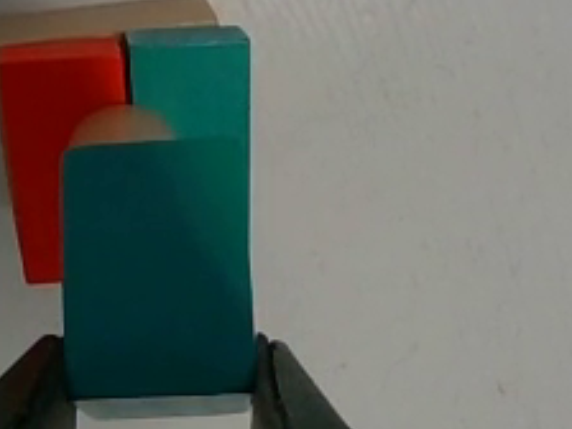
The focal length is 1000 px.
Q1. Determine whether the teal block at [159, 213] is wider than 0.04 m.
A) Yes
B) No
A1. B

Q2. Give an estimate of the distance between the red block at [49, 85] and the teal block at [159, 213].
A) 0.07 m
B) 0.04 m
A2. A

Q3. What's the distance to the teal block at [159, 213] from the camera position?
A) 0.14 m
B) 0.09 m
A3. A

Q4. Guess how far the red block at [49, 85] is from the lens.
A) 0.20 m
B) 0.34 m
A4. A

